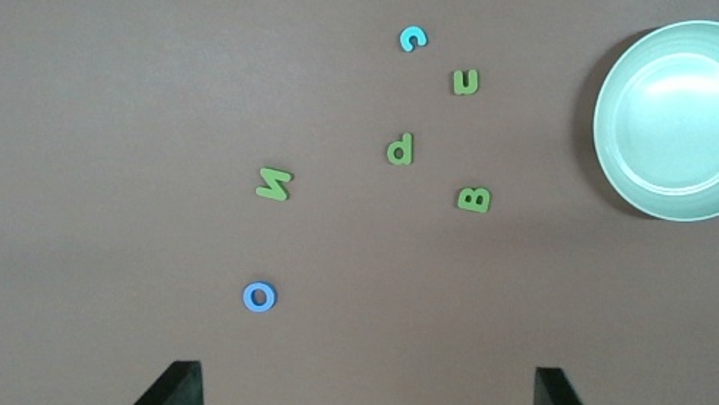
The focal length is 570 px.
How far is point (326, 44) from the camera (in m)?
0.565
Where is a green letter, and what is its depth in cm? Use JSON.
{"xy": [272, 175], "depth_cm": 57.9}
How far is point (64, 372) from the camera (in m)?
0.606
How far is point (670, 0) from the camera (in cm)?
56.3
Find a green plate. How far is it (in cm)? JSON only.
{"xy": [693, 112], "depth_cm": 57.2}
